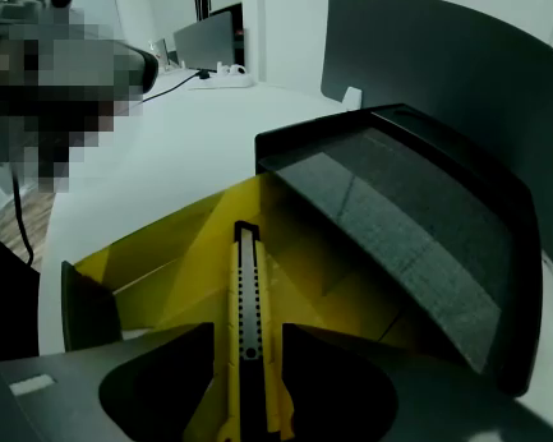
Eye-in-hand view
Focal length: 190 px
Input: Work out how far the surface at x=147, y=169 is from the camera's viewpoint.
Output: around 22.6 centimetres
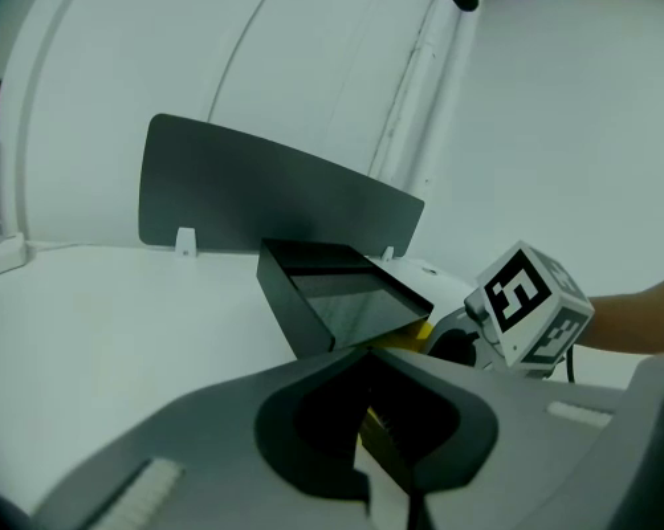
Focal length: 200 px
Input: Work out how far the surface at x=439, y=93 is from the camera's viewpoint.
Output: around 59.6 centimetres
